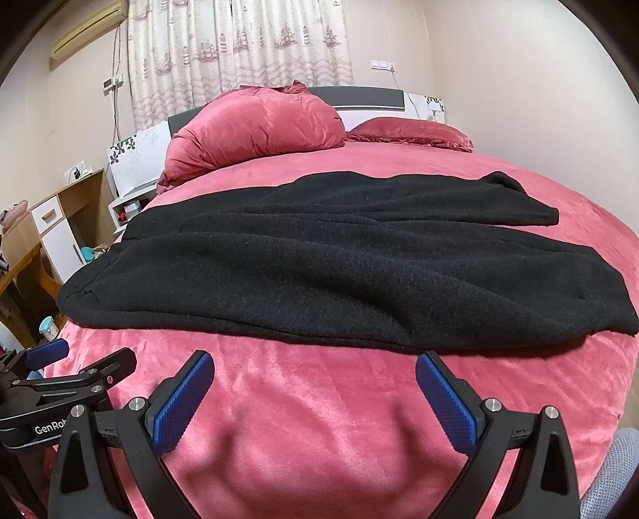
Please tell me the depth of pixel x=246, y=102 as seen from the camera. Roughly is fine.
0.88 m
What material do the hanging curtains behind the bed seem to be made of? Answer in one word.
Fabric
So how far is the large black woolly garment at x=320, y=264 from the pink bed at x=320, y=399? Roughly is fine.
0.10 m
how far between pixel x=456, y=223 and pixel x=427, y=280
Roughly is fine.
0.18 m
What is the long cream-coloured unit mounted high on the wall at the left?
An air conditioner
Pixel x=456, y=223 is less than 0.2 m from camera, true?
no
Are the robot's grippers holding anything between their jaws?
No, the gripper jaws are open and empty.
